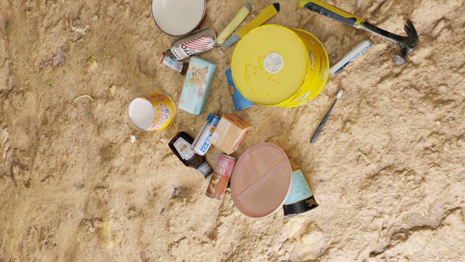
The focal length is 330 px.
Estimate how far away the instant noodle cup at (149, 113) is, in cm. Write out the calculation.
Edges: (127, 111), (176, 111)
Physical size across the line of sight ≈ 16.2 cm
Size in the image = 176 − 127 = 49 px
Depth = focal length × physical size ÷ size in the image = 330 × 16.2 ÷ 49 = 109.1 cm
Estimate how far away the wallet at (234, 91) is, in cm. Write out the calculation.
Edges: (225, 70), (250, 107)
Physical size across the line of sight ≈ 13.2 cm
Size in the image = √((250 − 225)² + (107 − 70)²) = 45 px
Depth = focal length × physical size ÷ size in the image = 330 × 13.2 ÷ 45 = 96.8 cm
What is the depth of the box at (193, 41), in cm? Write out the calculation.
Edges: (166, 54), (215, 35)
Physical size across the line of sight ≈ 16.6 cm
Size in the image = √((215 − 166)² + (54 − 35)²) = 53 px
Depth = focal length × physical size ÷ size in the image = 330 × 16.6 ÷ 53 = 103.4 cm
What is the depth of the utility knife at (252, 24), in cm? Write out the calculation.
Edges: (222, 46), (279, 4)
Physical size across the line of sight ≈ 21.0 cm
Size in the image = √((279 − 222)² + (46 − 4)²) = 71 px
Depth = focal length × physical size ÷ size in the image = 330 × 21.0 ÷ 71 = 97.6 cm
